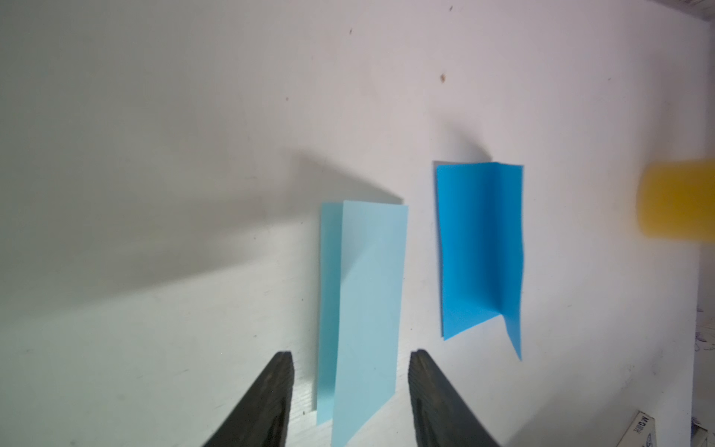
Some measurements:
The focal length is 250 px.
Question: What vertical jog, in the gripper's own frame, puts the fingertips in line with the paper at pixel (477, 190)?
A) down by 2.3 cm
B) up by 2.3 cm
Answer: B)

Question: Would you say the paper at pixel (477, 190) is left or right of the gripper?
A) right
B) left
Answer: A)

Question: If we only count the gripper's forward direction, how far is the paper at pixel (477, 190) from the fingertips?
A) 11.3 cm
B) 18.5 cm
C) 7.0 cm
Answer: A)

